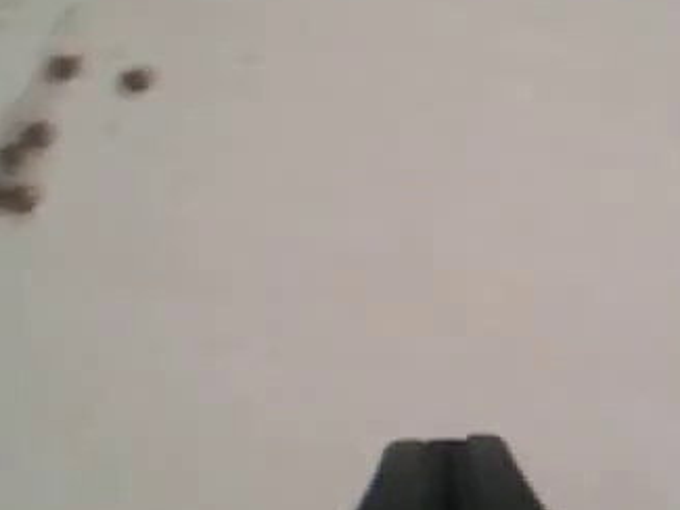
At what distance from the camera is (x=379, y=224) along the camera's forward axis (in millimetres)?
314

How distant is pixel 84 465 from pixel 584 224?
6.52 inches

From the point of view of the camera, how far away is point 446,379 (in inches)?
12.22

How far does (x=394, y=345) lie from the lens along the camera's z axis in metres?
0.311

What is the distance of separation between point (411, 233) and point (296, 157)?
4.2 centimetres

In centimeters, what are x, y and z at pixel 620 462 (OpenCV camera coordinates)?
(8.4, 6.3, 30.6)

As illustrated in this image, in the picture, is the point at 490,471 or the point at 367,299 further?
the point at 367,299

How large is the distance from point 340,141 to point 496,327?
0.244 ft

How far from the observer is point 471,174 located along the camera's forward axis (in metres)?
0.314

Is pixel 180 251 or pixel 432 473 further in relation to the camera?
pixel 180 251

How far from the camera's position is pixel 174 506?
0.312 metres

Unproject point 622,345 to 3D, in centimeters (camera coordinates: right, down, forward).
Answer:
(8.6, 2.8, 30.9)

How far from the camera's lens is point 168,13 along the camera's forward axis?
1.055 ft

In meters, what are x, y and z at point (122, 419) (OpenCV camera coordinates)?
(-0.064, 0.048, 0.314)

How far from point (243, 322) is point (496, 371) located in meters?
0.078

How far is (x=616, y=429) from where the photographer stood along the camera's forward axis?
306mm

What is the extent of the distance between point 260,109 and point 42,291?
3.32 inches

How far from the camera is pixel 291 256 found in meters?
0.314

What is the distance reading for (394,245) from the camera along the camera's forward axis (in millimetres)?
313

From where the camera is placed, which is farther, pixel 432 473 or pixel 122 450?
pixel 122 450
